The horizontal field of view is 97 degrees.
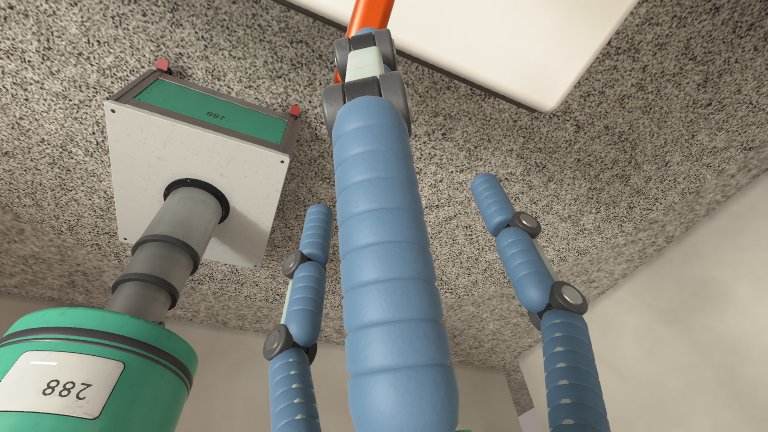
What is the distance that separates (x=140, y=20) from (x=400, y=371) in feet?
4.550

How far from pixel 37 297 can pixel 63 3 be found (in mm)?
1664

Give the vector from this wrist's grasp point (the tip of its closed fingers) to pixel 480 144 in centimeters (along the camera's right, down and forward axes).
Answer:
(38.7, -26.5, 121.3)

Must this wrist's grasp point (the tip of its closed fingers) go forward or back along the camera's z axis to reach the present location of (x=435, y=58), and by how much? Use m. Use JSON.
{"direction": "forward", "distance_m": 0.280}

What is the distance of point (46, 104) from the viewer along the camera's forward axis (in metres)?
1.189

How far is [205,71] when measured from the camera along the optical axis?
1147 millimetres

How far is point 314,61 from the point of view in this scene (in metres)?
1.145

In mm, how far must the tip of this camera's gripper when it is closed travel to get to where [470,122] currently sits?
1240

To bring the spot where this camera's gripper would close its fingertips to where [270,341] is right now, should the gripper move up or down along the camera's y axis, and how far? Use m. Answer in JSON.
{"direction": "down", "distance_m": 0.077}

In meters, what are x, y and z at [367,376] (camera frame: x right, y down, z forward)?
(-0.002, 0.021, 0.045)

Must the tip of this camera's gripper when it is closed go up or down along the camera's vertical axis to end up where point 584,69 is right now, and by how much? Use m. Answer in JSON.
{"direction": "up", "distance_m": 0.179}

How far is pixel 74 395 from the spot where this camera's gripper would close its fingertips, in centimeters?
66.5

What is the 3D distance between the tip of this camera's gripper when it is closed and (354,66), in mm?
87

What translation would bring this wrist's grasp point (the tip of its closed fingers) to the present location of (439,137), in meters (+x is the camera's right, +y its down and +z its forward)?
(0.215, -0.286, 1.182)

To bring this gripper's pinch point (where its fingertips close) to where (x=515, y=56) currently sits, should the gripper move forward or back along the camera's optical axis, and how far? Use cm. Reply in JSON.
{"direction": "forward", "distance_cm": 28.2}

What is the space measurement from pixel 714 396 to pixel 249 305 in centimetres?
233.1

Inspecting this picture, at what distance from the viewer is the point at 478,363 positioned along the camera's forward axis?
2661 millimetres

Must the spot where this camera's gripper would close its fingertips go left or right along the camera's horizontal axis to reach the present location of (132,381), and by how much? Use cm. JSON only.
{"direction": "left", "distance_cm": 43.5}

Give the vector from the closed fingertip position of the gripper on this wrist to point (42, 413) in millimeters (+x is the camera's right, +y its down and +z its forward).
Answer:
(-499, 311, 321)

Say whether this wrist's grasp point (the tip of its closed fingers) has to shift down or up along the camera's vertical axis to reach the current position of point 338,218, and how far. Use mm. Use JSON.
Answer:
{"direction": "down", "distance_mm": 25}
